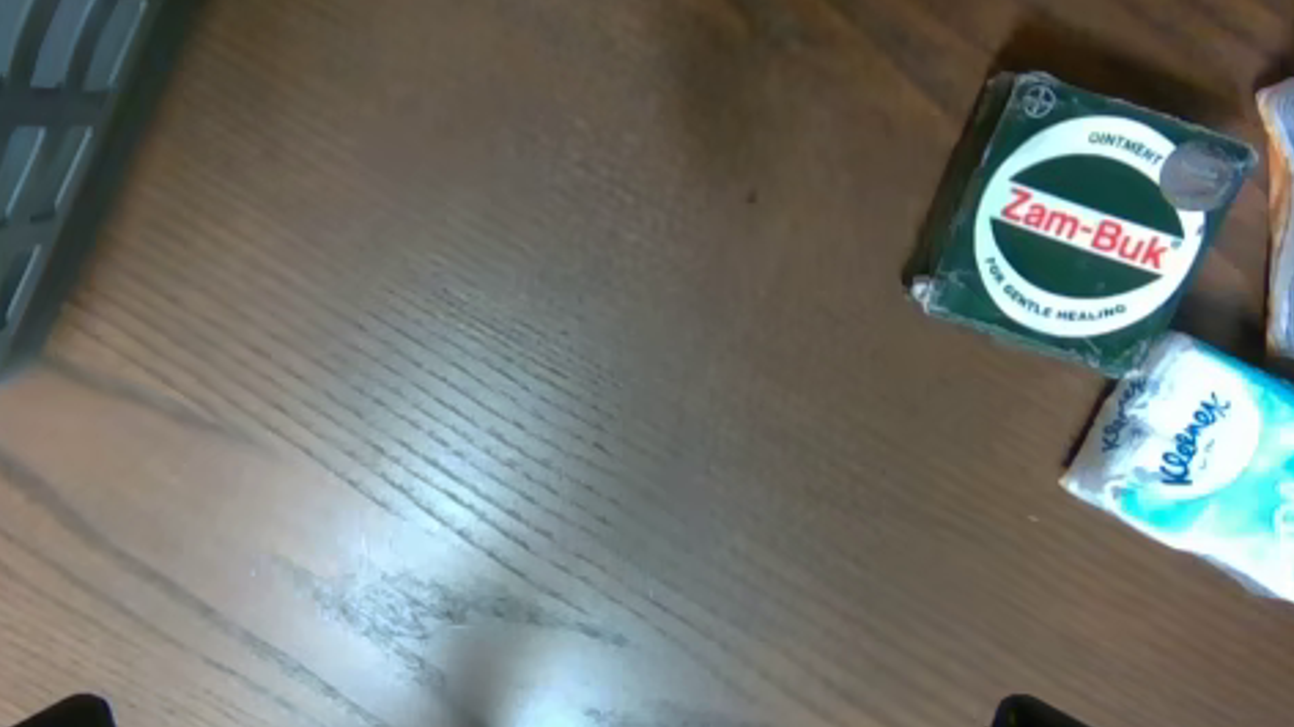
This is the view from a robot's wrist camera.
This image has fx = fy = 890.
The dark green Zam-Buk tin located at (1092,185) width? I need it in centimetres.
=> 6.5
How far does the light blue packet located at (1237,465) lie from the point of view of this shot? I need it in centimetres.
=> 23.3
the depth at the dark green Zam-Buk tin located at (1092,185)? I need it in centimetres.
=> 22.6
